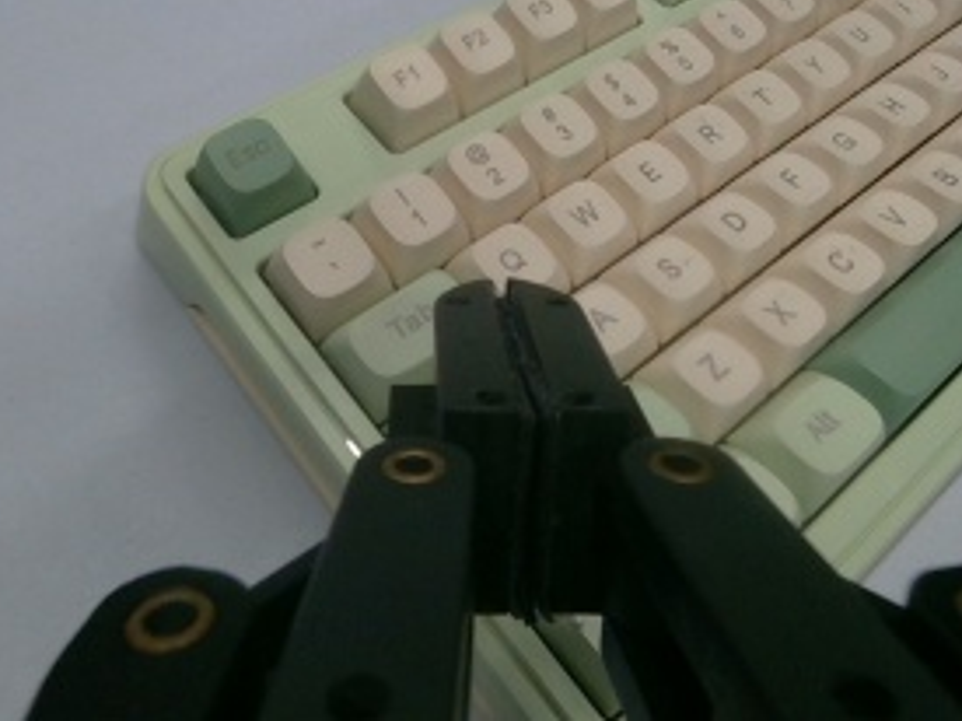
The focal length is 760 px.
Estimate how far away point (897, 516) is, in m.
0.128
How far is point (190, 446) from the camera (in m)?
0.152
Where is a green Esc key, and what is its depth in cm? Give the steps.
Position in the image: (253, 183)
Opposite edges: (220, 135), (276, 219)
Span in the image = √((276 - 220)² + (219 - 135)²) = 101 px
True span ≈ 1.9 cm
Depth = focal length · true span / span in the image = 760 · 1.9 / 101 = 14.3 cm
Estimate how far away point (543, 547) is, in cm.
7.7
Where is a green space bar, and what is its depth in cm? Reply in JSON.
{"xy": [897, 355], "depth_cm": 13.6}
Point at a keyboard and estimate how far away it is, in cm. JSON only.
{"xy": [788, 131], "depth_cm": 16.8}
